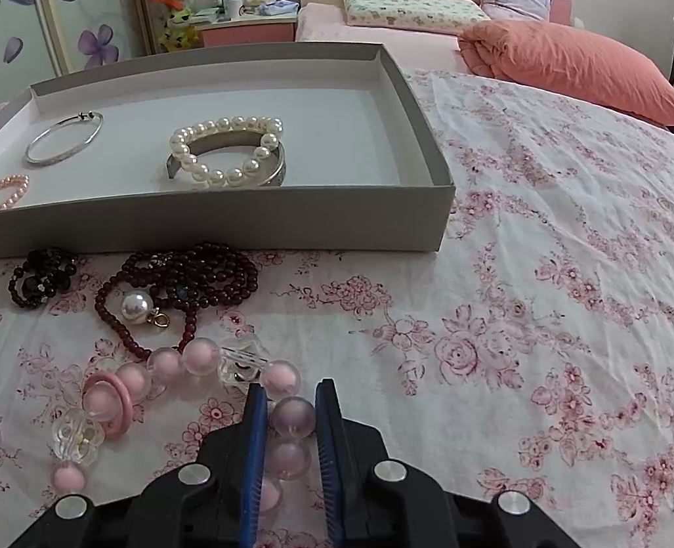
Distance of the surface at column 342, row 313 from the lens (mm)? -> About 151 millimetres.
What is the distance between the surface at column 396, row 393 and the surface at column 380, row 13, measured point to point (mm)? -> I'd say 1737 millimetres.
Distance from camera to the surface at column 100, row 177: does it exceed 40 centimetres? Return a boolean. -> False
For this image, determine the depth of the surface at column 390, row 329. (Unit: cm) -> I'd say 14.7 centimetres.
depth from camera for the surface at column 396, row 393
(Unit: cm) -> 13.0 centimetres, roughly.
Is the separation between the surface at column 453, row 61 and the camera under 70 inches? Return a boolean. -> True
